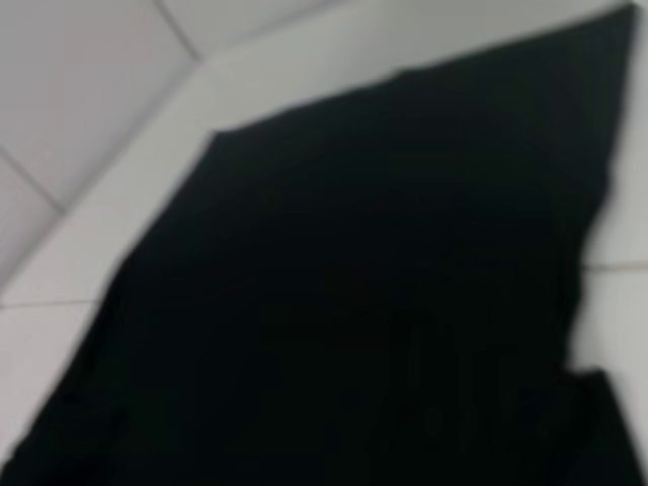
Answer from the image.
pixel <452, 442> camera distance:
33.0cm
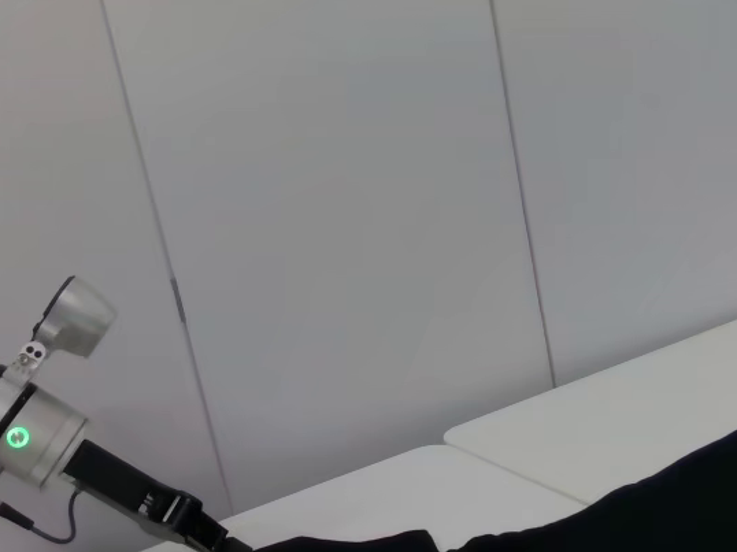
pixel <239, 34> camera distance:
79.5cm
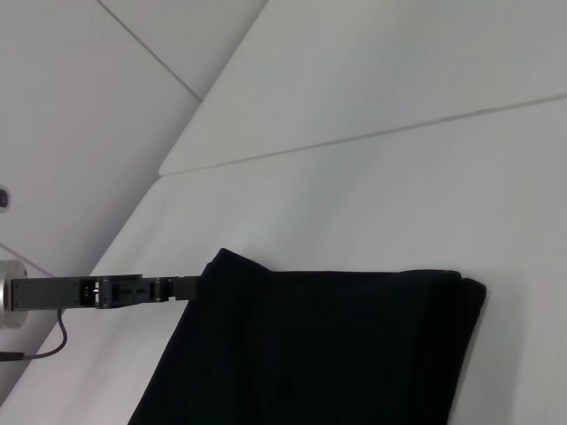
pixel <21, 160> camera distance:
81.0cm
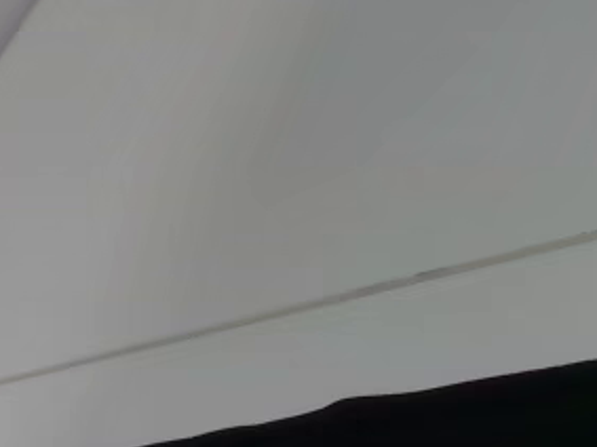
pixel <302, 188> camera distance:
61.9cm
